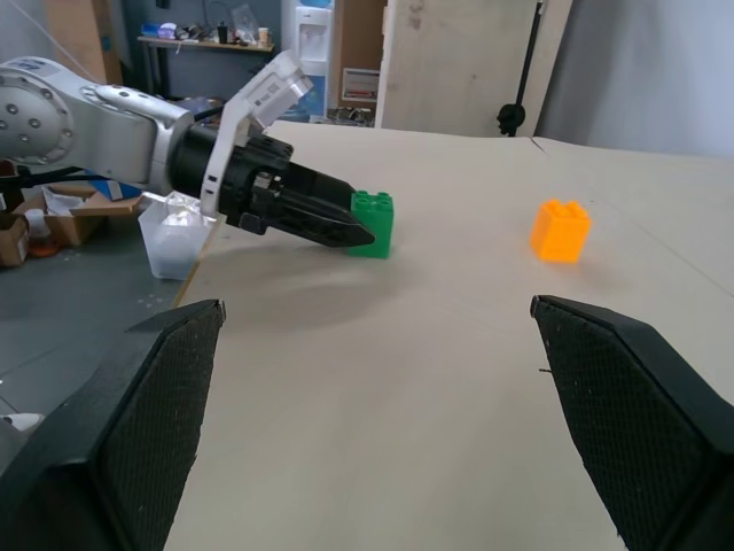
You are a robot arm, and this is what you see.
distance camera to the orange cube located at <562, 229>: 344mm
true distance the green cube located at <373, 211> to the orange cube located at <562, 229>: 148mm
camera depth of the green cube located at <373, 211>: 319mm
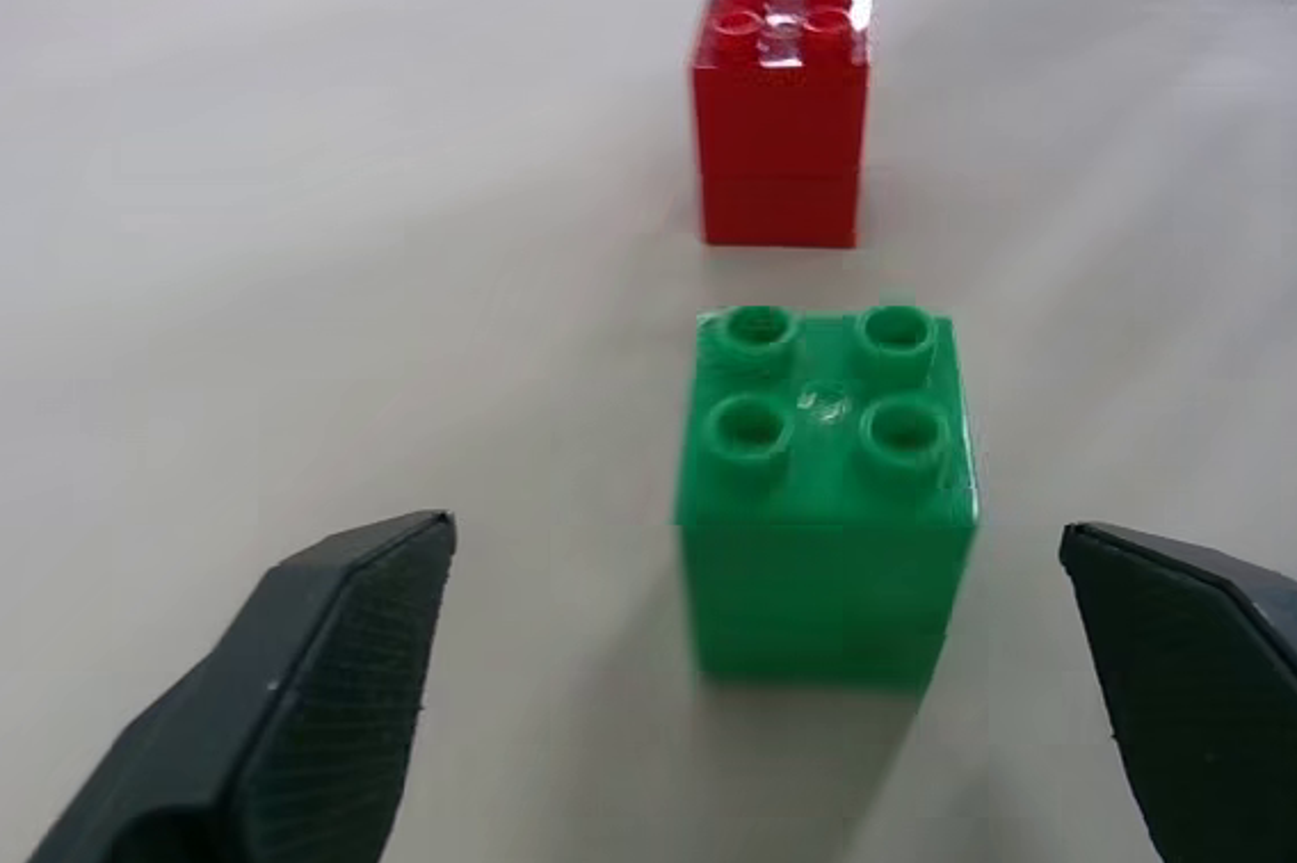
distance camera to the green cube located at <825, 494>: 96mm
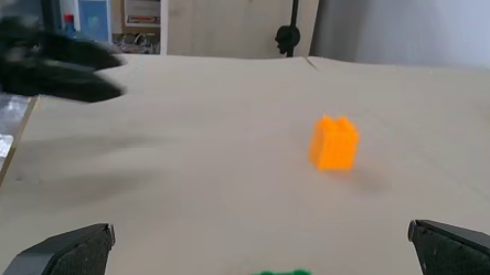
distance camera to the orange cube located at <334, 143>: 375mm
